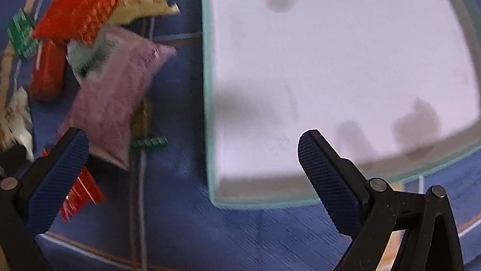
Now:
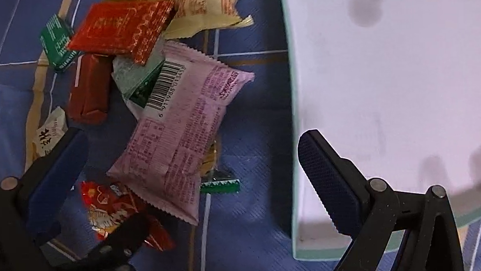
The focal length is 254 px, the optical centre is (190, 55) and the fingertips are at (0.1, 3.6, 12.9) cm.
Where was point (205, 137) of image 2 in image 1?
[132, 95]
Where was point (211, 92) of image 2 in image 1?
[138, 60]
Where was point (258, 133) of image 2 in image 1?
[182, 100]
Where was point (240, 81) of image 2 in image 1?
[163, 54]
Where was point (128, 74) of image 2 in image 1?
[79, 54]
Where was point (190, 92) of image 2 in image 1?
[122, 61]
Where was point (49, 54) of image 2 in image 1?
[15, 43]
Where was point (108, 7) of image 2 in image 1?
[65, 1]
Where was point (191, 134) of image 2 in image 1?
[120, 91]
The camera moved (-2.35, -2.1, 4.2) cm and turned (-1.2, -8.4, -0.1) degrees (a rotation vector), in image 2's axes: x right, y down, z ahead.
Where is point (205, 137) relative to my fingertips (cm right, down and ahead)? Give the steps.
Match in image 1: (132, 95)
Lens distortion: small
Without the rotation = (132, 95) rotated by (1.2, 8.4, 0.1) degrees = (170, 89)
Shift in y = 89 - 137 = -48 px
Pixels from centre = 89 - 55 = 34 px
Depth = (focal length × move down - pixels from centre × move ahead) / shift = (254 × (-2.1) - 34 × 4.2) / (-48) = (-533.4 - 142.8) / (-48) = -676.2 / (-48) = 14.1 cm
Right of the camera ≈ 0.9 cm
Down from the camera ≈ 4.7 cm
Offset = (right, down, depth) - fingertips = (0.9, 4.7, 14.1) - (0.1, 3.6, 12.9) = (0.8, 1.1, 1.2) cm
Between the fingers? maybe
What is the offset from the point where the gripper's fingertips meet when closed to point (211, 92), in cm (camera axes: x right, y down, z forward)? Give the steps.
Match in image 1: (138, 60)
Lens distortion: small
Without the rotation = (138, 60) rotated by (1.2, 8.4, 0.1) degrees = (176, 55)
Shift in y = 55 - 92 = -37 px
Pixels from centre = 55 - 55 = 0 px
Depth = (focal length × move down - pixels from centre × move ahead) / shift = (254 × (-2.1) - 0 × 4.2) / (-37) = (-533.4 - 0) / (-37) = -533.4 / (-37) = 14.4 cm
Right of the camera = (x - centre x) × depth / focal length = (211 - 190) × 14.4 / 254 = 1.2 cm
Down from the camera = (y - centre y) × depth / focal length = (92 - 55) × 14.4 / 254 = 2.1 cm
Offset = (right, down, depth) - fingertips = (1.2, 2.1, 14.4) - (0.1, 3.6, 12.9) = (1.1, -1.5, 1.5) cm
Between the fingers? no
